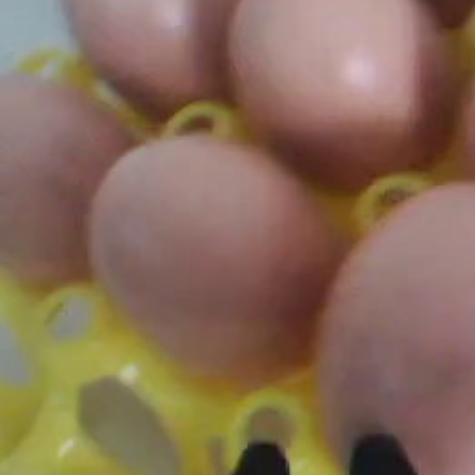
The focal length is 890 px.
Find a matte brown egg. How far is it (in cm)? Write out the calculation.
Position in the image: (217, 252)
Edge pixels: (174, 358), (247, 146)
Apparent span = √((247 − 174)² + (358 − 146)²) = 224 px
True span ≈ 3.9 cm
Depth = focal length × true span / apparent span = 890 × 3.9 / 224 = 15.5 cm
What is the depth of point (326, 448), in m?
0.146
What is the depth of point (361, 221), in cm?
16.6
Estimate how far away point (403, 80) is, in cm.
16.1
